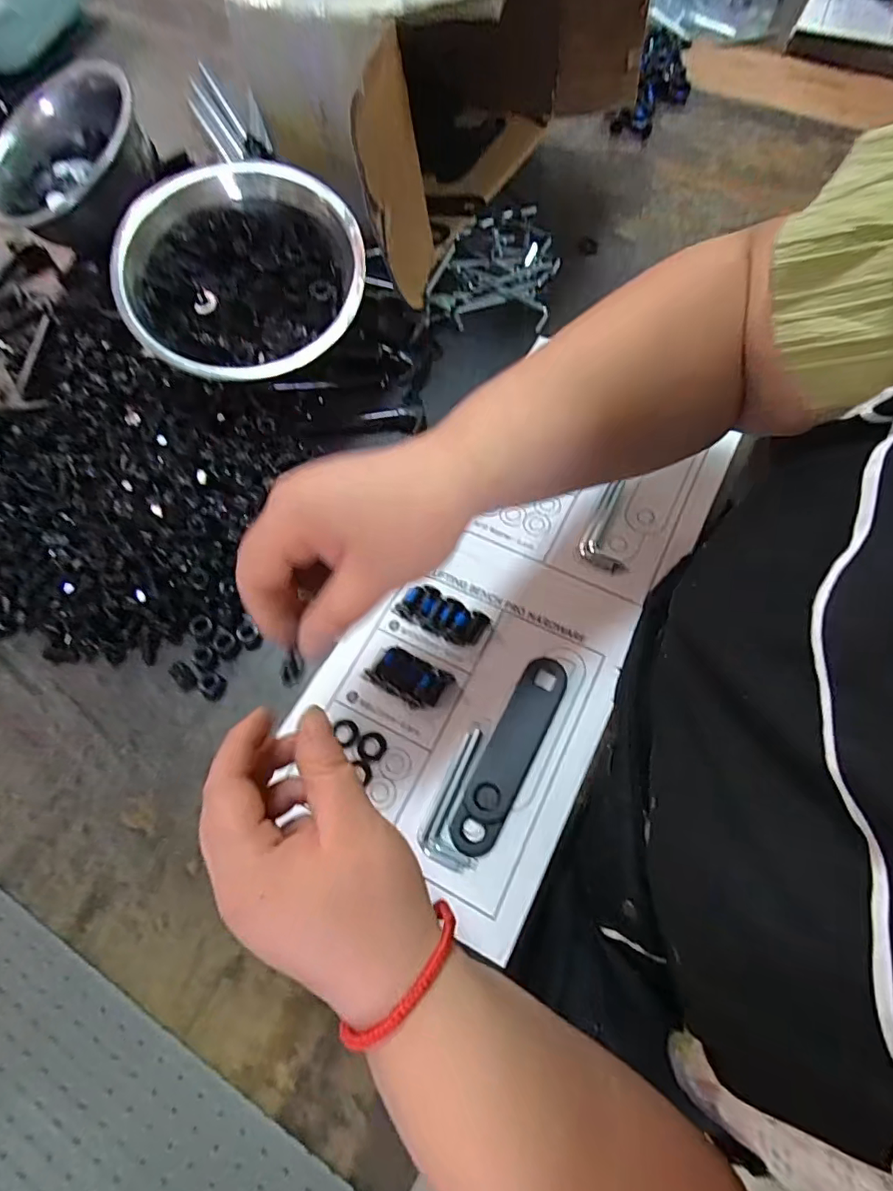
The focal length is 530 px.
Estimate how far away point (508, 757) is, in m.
0.344
